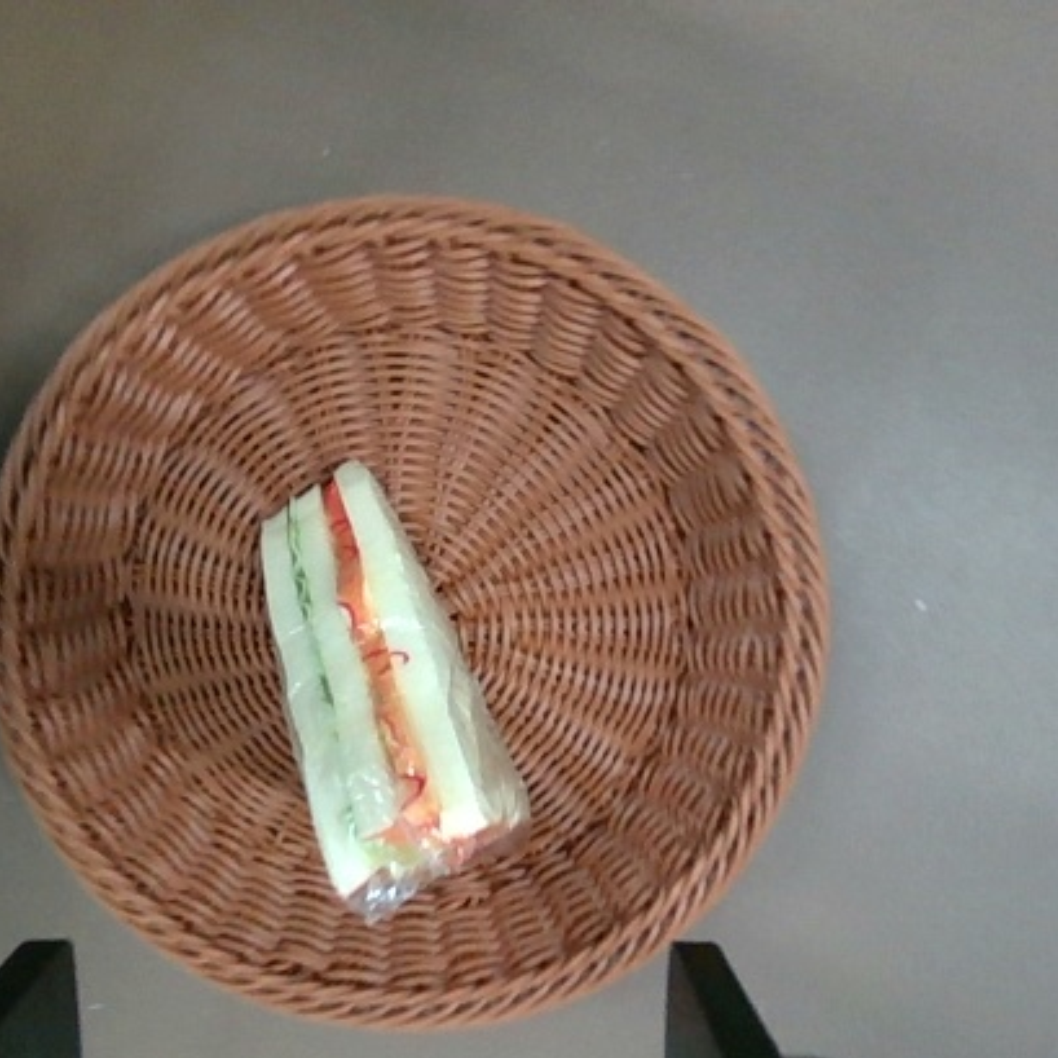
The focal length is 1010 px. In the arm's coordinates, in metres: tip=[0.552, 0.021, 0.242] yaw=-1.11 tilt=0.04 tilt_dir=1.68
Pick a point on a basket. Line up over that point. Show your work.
Basket: pixel (583, 464)
Spot straight below the gripper: (428, 748)
Error right in the image ≈ 0.053 m
Error up in the image ≈ 0.082 m
Image right, in the arm's axes = (cos(yaw), sin(yaw)) = (cos(-1.11), sin(-1.11)) = (0.445, -0.896)
Image up, in the arm's axes = (-sin(yaw), cos(yaw)) = (0.896, 0.445)
Move = error right · image right + error up · image up = 0.053 · (0.445, -0.896) + 0.082 · (0.896, 0.445) = (0.097, -0.011) m
Target = tip + move = (0.552, 0.021) + (0.097, -0.011) = (0.649, 0.010) m
Distance to move = √(0.097² + (-0.011)²) = 0.098 m
Lined up before the move (within 0.02 m)? 0.098 ≥ 0.02, so no
